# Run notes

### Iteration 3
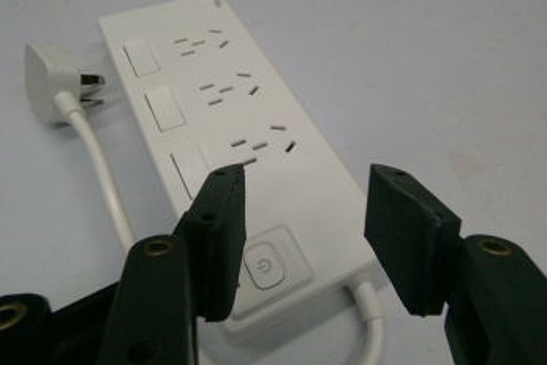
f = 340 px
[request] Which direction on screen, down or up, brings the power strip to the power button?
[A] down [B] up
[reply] A
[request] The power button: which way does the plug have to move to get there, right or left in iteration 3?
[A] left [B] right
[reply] B

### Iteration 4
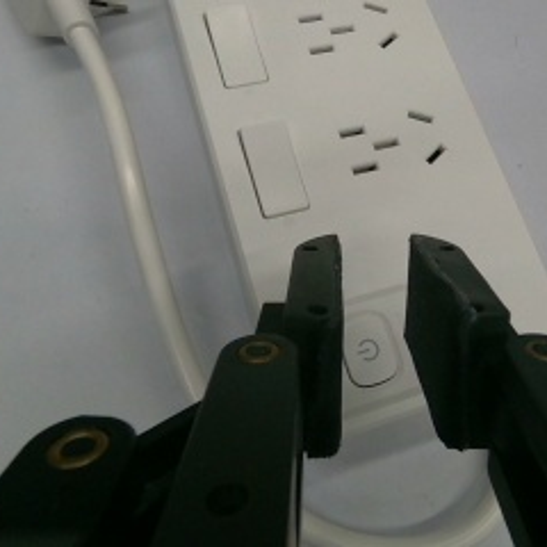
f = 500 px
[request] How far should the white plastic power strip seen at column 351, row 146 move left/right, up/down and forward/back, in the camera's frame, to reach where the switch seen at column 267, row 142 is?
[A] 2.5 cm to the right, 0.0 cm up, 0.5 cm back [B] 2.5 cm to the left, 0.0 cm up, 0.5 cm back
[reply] B
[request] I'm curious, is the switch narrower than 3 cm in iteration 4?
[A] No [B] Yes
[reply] B
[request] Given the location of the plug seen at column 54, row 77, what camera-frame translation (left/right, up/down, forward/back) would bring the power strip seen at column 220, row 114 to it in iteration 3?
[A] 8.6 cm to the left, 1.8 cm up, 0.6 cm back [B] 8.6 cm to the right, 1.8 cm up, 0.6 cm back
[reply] A
